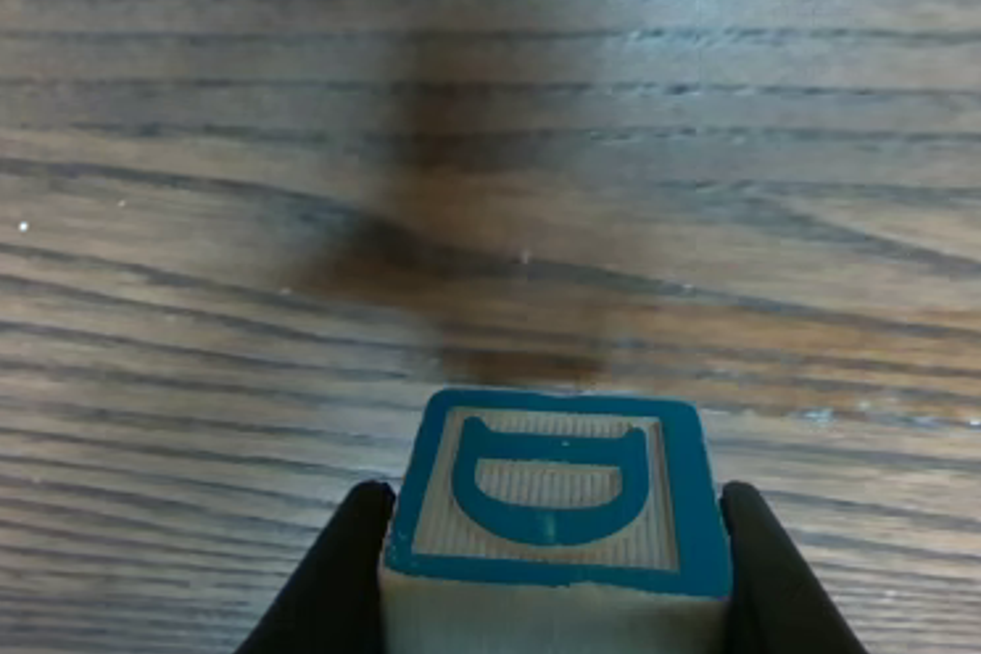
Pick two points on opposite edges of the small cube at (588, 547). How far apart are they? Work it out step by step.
Actual size ≈ 3.0 cm
Edge pixels: (386, 547), (726, 547)
Apparent size = 726 - 386 = 340 px
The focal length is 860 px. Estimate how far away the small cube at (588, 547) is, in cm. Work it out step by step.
Depth = focal length · actual size / apparent size = 860 · 3.0 / 340 = 7.6 cm
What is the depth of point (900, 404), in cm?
13.0
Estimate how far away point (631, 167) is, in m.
0.12
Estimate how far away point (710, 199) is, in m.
0.12
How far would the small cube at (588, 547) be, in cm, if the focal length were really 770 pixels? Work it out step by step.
Depth = focal length · actual size / apparent size = 770 · 3.0 / 340 = 6.8 cm
